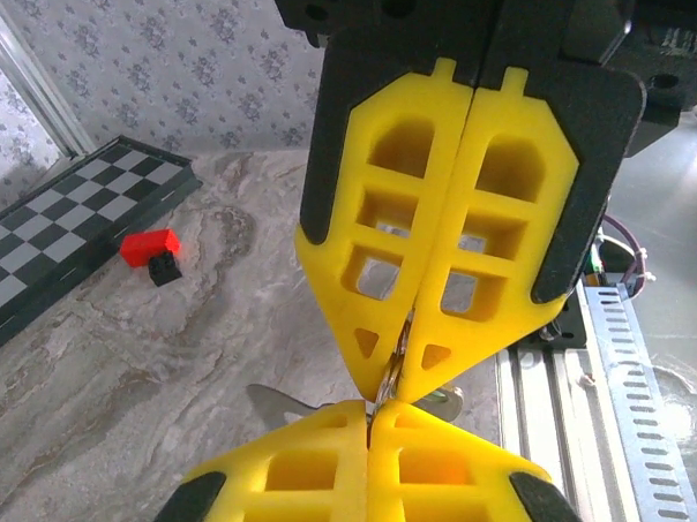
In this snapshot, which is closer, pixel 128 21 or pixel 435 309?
pixel 435 309

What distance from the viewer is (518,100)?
0.241 feet

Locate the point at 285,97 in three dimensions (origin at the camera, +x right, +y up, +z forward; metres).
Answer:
(-0.101, 0.264, 0.730)

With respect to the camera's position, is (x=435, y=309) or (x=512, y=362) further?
(x=512, y=362)

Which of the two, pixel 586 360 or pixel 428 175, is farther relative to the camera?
pixel 586 360

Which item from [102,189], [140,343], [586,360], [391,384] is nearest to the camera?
[391,384]

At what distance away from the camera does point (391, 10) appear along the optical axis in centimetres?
7.9

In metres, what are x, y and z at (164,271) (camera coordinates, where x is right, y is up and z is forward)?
(-0.217, -0.012, 0.538)

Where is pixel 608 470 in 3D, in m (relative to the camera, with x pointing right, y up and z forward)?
(0.197, -0.159, 0.336)

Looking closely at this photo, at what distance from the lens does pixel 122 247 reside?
558mm

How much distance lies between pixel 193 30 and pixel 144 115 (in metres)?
0.200

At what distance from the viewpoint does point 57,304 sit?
0.546m

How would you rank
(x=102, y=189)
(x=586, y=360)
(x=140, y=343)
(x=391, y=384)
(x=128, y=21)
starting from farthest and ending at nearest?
1. (x=128, y=21)
2. (x=102, y=189)
3. (x=140, y=343)
4. (x=586, y=360)
5. (x=391, y=384)

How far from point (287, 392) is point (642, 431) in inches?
11.73

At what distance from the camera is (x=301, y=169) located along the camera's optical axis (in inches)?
25.93

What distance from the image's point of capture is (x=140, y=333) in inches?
19.57

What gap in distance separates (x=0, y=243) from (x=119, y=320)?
0.216 metres

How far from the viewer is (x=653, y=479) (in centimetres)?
32.7

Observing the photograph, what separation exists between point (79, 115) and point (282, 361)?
66.6 centimetres

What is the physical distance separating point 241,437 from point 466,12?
0.397 metres

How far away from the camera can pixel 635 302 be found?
42.8cm

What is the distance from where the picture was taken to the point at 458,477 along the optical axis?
0.069 metres

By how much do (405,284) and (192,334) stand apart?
0.444 m
